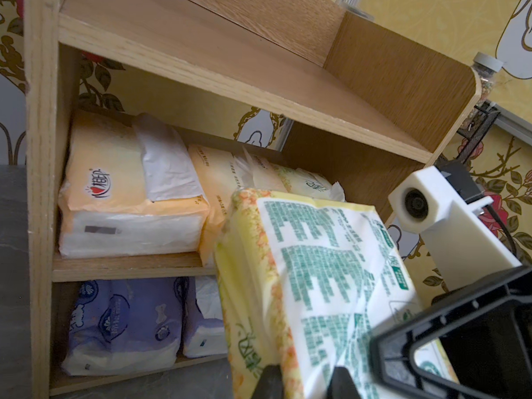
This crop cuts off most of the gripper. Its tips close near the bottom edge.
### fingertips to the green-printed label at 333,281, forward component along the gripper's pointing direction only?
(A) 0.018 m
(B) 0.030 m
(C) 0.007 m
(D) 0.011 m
B

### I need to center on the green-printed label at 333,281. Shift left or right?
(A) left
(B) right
B

